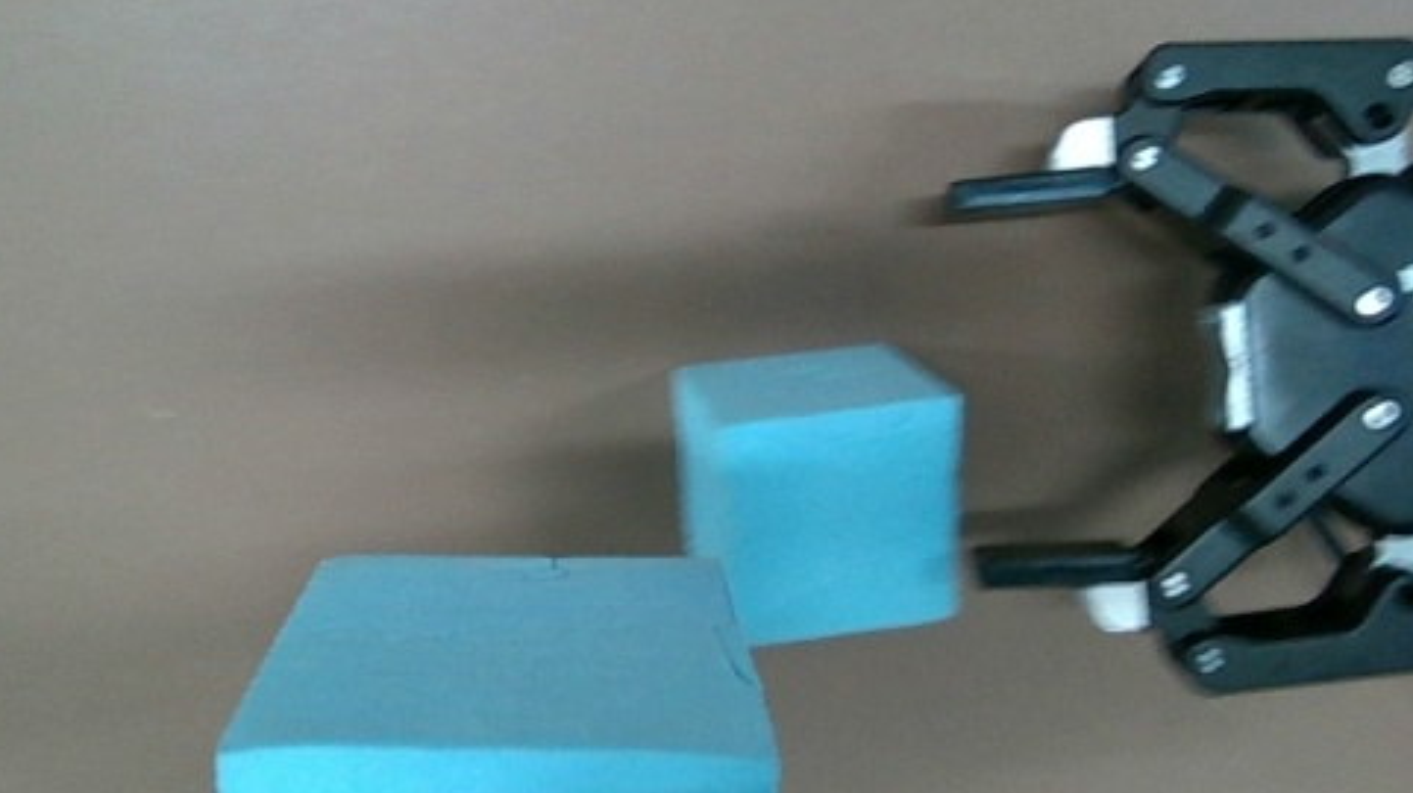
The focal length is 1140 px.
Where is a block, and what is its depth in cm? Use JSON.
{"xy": [821, 456], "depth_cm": 25.0}
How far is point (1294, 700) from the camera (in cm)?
37.4
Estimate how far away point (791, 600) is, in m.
0.257
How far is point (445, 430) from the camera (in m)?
0.327
